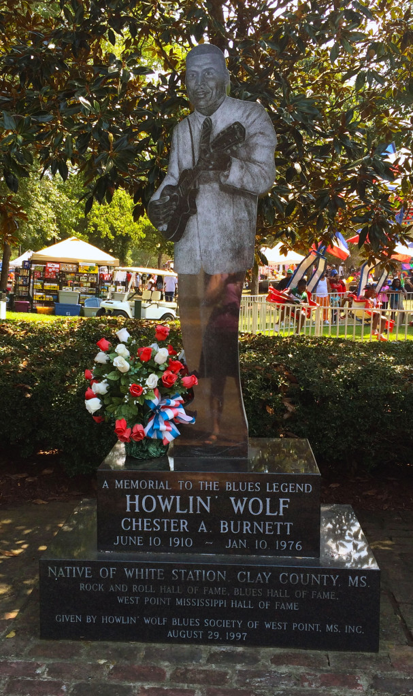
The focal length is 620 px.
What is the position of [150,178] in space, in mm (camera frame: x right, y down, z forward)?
(-479, -1457, 5352)

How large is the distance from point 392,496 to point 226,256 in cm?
316

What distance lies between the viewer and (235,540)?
3643mm

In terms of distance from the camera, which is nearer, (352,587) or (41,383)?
(352,587)

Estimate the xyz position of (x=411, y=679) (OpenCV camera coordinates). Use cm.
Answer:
(103, 166, 312)

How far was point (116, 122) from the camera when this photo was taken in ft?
19.0

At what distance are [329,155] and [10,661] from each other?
503 cm

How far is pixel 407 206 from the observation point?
8391mm

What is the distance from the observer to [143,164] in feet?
17.9

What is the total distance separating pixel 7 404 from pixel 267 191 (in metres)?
3.21

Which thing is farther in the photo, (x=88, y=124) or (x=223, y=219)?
(x=88, y=124)

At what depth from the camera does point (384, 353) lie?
7664 mm

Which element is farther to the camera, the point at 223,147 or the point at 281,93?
the point at 281,93

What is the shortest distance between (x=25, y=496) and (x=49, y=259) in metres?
20.3

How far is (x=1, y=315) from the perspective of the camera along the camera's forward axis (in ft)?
53.6

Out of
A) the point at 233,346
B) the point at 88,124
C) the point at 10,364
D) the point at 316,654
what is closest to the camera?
the point at 316,654

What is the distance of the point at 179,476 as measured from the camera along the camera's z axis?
3.65 meters

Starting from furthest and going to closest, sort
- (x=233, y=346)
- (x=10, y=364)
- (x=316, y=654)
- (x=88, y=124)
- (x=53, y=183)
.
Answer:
(x=53, y=183), (x=10, y=364), (x=88, y=124), (x=233, y=346), (x=316, y=654)

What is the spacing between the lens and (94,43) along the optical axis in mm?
7543

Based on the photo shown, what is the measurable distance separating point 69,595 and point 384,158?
456 centimetres

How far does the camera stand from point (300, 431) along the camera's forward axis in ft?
18.4

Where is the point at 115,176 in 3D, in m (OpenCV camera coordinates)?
(-0.77, -1.46, 5.30)

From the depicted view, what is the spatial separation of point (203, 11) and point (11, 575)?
4761mm
